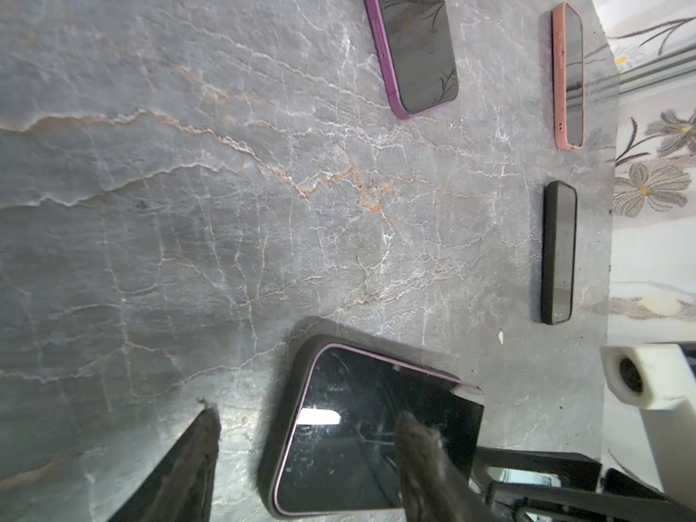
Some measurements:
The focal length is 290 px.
Q: If the gripper's lateral error is its position minus the dusty black phone @ (560, 194)'s, with leftward positive in the camera view, is that error negative or positive?
A: positive
Q: Is less or more of the matte black phone case @ (548, 243) found on the photo's right half than on its left half?
A: more
